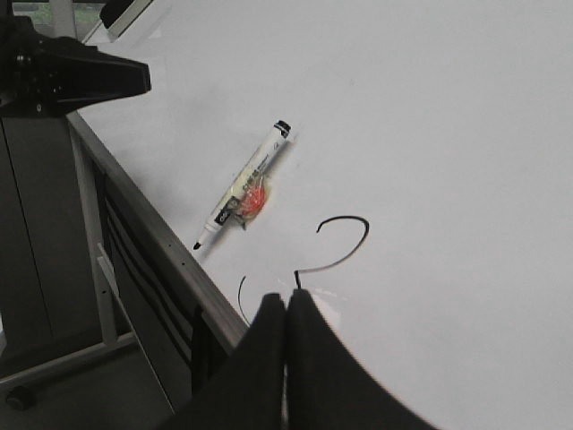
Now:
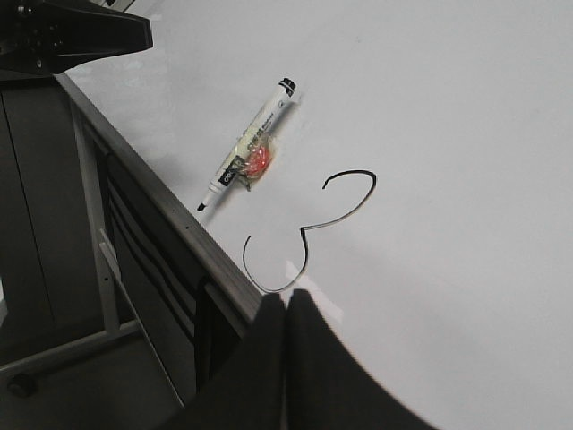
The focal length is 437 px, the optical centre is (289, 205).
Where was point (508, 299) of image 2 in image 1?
[493, 358]
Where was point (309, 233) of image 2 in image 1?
[303, 277]
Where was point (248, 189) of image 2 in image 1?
[243, 228]
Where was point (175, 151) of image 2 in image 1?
[172, 184]
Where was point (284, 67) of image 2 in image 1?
[279, 105]
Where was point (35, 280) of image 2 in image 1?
[33, 294]
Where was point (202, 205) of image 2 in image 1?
[198, 244]
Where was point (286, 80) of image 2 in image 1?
[281, 122]
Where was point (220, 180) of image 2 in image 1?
[216, 220]
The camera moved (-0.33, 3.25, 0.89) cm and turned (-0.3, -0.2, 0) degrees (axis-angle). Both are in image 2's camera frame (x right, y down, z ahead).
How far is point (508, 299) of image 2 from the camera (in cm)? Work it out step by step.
Same point in image 1: (493, 358)
Lens distortion: small
Corrected for the turn = (493, 358) rotated by (0.3, 0.2, 0) degrees = (494, 356)
Disparity in y = 356 − 299 = 57 px
Pixels from centre = 356 − 205 = 151 px
Depth = (focal length × move down − pixels from centre × move ahead) / disparity = (437 × 3.25 − 151 × 0.89) / 57 = (1420.25 − 134.39) / 57 = 1285.86 / 57 = 22.6 cm
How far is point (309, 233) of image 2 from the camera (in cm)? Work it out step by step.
Same point in image 1: (303, 277)
Lens distortion: small
Corrected for the turn = (303, 277) rotated by (0.3, 0.2, 0) degrees = (305, 275)
Disparity in y = 275 − 233 = 42 px
Pixels from centre = 275 − 205 = 70 px
Depth = (focal length × move down − pixels from centre × move ahead) / disparity = (437 × 3.25 − 70 × 0.89) / 42 = (1420.25 − 62.3) / 42 = 1357.95 / 42 = 32.3 cm
